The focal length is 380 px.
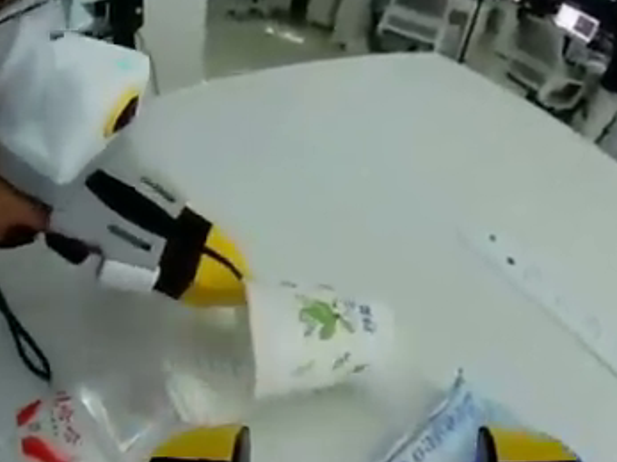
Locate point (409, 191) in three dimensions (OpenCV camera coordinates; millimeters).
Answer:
(111, -45, 405)

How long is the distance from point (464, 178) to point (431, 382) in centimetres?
28.8

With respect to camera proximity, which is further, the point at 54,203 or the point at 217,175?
the point at 217,175

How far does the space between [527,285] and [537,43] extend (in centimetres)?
253.1

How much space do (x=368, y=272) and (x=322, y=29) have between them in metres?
4.167

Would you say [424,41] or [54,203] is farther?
[424,41]

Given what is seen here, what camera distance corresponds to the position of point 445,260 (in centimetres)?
33.2

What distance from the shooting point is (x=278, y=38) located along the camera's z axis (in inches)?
132.88

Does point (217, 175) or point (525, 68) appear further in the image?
point (525, 68)

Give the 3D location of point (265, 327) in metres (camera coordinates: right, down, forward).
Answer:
(-0.021, 0.046, 0.176)

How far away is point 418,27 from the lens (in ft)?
8.051

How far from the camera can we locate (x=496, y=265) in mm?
334

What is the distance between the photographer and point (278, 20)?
399.3 cm

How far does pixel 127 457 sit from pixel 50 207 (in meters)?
0.132

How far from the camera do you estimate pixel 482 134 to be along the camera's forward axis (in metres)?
0.552

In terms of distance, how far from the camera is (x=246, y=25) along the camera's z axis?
12.101 ft

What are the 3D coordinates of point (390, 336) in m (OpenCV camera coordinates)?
(0.046, 0.060, 0.205)

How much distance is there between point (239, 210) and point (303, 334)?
0.193 m

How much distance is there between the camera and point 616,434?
202 millimetres

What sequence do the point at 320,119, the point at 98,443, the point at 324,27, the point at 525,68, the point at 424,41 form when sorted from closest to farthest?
the point at 98,443 < the point at 320,119 < the point at 525,68 < the point at 424,41 < the point at 324,27

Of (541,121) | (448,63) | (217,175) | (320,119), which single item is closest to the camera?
(217,175)

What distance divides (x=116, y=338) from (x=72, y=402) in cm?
8.9

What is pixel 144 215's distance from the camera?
0.195m
